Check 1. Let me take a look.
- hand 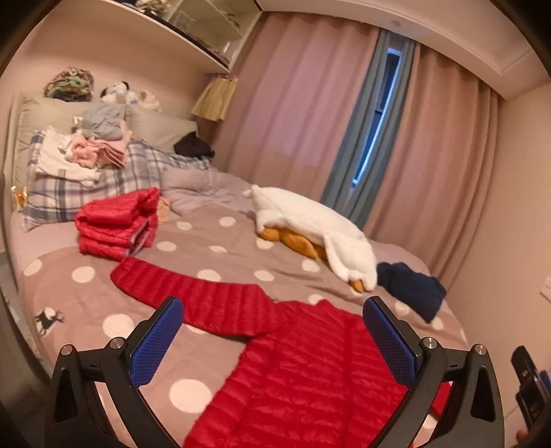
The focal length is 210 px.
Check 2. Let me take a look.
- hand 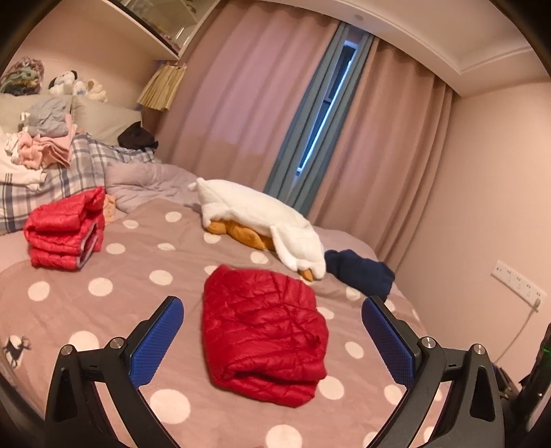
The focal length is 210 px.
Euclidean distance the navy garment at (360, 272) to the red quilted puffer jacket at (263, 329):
56.7 cm.
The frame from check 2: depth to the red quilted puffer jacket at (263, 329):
34.6 cm.
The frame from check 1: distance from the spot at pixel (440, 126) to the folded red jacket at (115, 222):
188.9 cm.
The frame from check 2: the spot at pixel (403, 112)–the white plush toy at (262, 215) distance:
140.2 cm.
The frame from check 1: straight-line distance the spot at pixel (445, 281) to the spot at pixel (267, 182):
162.0 cm.
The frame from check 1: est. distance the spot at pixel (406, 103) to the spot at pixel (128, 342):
171.4 cm.
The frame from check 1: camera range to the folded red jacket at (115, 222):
46.0 cm.
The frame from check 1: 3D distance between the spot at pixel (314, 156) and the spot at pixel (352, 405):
146.2 cm.
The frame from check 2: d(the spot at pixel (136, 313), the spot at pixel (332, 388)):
45.7 cm.
